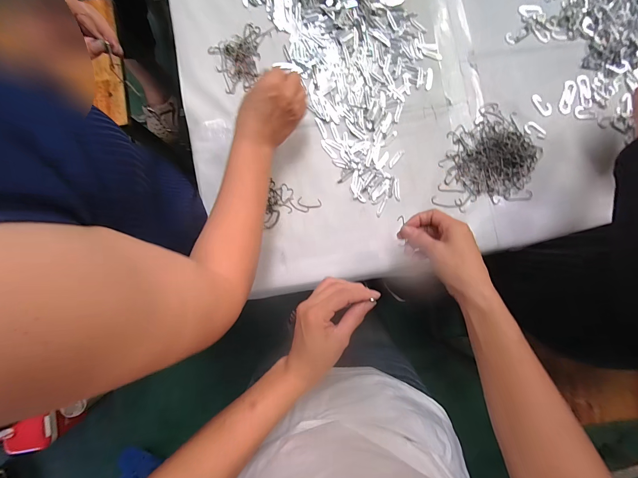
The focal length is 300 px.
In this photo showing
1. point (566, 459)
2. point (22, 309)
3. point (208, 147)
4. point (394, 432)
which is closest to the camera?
point (22, 309)

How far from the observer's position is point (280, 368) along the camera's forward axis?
0.328 metres

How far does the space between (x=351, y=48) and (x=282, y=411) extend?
519 millimetres

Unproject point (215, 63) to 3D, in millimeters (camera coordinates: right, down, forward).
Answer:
(-166, -282, 473)

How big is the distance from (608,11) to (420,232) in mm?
513

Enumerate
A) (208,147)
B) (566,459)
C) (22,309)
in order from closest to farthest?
(22,309)
(566,459)
(208,147)

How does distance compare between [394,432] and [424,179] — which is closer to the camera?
[394,432]

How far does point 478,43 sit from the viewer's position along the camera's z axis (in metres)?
0.487

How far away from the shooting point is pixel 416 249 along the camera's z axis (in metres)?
0.375

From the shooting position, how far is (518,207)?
0.468 meters

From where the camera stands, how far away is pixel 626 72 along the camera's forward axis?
47.8cm

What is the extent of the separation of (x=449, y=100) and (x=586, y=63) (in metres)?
0.238

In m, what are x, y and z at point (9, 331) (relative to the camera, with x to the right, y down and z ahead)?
(-0.122, 0.036, 0.116)

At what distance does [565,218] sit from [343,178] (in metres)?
0.357

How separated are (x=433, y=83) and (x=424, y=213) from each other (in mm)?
253

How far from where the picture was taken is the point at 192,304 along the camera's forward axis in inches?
9.41

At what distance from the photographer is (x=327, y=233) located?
18.29 inches

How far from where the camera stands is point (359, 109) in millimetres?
471

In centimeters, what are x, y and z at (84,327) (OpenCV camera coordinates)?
(-12.0, 4.5, 15.1)

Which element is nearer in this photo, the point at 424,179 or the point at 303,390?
the point at 303,390

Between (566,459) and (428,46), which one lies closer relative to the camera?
(566,459)

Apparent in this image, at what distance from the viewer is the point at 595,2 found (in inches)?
19.03
